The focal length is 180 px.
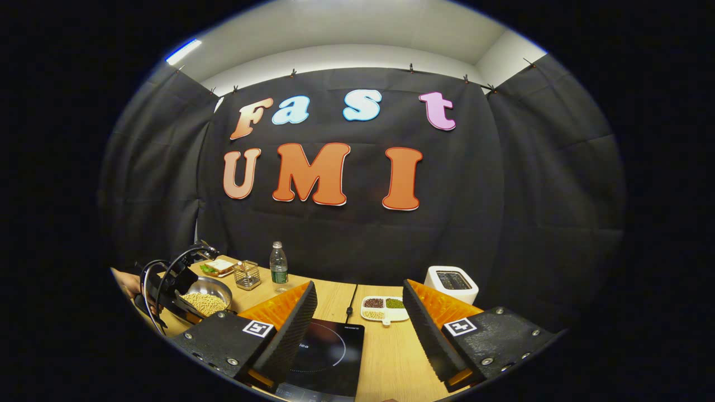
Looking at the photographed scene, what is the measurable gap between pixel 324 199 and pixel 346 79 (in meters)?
0.687

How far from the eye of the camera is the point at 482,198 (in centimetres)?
68.0

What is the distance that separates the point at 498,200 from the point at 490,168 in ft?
0.580

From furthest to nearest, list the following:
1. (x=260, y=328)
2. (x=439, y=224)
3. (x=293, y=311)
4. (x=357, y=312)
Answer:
(x=439, y=224), (x=357, y=312), (x=293, y=311), (x=260, y=328)

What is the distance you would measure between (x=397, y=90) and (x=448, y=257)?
35.09 inches

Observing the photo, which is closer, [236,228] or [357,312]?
[357,312]

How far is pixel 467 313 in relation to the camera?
7.9 cm

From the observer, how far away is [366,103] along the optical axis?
66.6 cm

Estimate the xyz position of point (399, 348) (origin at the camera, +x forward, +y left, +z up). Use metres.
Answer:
(0.332, -0.111, -0.364)

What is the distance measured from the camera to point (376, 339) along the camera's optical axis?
0.376 metres

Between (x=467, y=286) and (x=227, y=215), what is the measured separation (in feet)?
3.653

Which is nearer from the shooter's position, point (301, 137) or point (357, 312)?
point (357, 312)

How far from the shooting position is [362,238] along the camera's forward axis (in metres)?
0.742

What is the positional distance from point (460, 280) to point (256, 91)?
1.371m

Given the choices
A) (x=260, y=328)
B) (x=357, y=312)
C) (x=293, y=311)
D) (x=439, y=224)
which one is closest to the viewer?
(x=260, y=328)

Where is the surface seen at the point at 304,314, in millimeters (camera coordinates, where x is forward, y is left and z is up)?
(103, 33, -72)

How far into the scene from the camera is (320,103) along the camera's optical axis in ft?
2.244

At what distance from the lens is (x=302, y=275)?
80.3 centimetres

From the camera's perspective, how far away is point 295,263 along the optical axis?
80.0cm

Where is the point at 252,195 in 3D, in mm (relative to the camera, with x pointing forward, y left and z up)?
(790, 494, 129)

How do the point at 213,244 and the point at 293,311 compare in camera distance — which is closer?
the point at 293,311

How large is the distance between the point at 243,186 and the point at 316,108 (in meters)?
0.554

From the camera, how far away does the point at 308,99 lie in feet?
2.251
